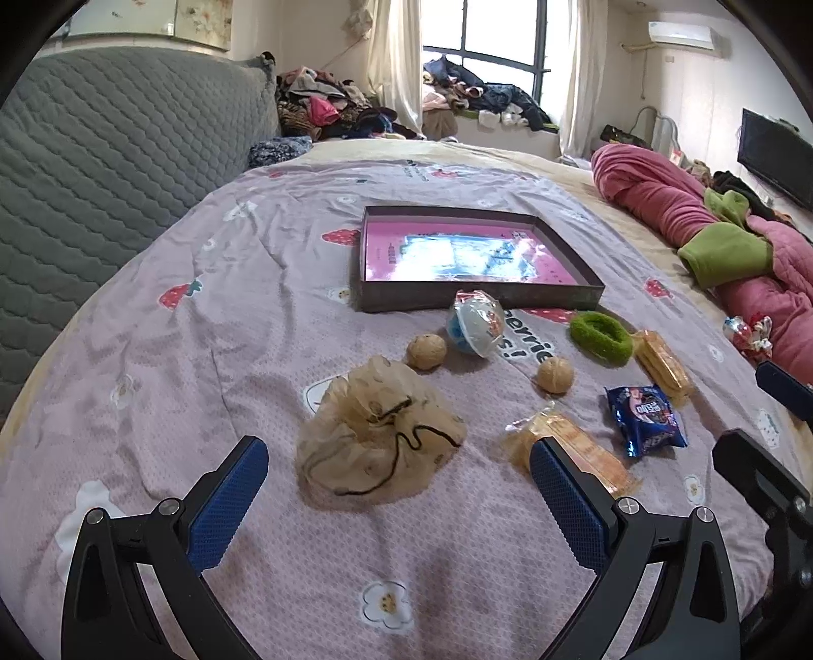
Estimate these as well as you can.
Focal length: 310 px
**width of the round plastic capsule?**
4.8 cm

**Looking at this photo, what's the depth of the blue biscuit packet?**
18.7 cm

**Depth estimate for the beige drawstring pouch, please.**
16.8 cm

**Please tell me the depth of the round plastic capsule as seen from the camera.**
25.1 cm

